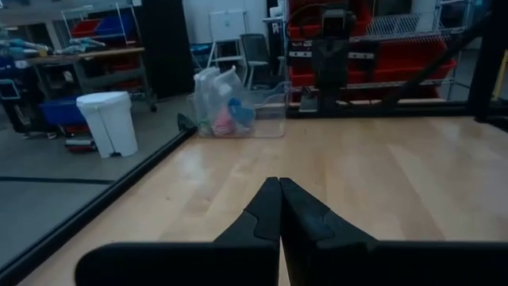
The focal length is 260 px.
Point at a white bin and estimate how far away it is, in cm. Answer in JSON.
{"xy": [105, 106], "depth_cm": 234.3}
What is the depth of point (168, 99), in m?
4.74
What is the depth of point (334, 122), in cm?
68.5
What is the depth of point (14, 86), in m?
2.99
